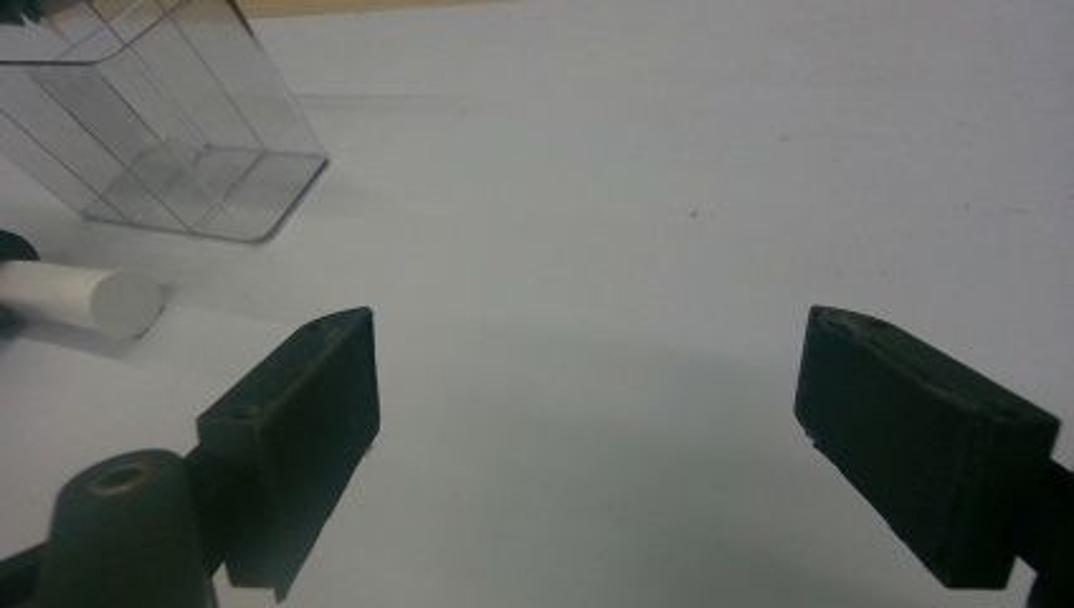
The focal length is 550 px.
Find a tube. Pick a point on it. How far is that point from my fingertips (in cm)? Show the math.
Where the fingertips would meet: at (579, 335), depth: about 11.2 cm
Tube: at (89, 302), depth: about 20.0 cm
Ahead = object depth - fingertip depth = 20.0 - 11.2 = 8.8 cm
Right of the fingertips: about -17.2 cm
Down from the fingertips: about -0.7 cm
Total distance = sqrt(ahead^2 + right^2 + down^2) = sqrt(8.8^2 + (-17.2)^2 + (-0.7)^2) = 19.3 cm
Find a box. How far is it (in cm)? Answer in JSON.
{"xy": [191, 140], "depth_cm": 20.2}
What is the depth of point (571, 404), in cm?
16.5
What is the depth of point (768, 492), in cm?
14.0
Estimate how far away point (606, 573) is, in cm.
13.6
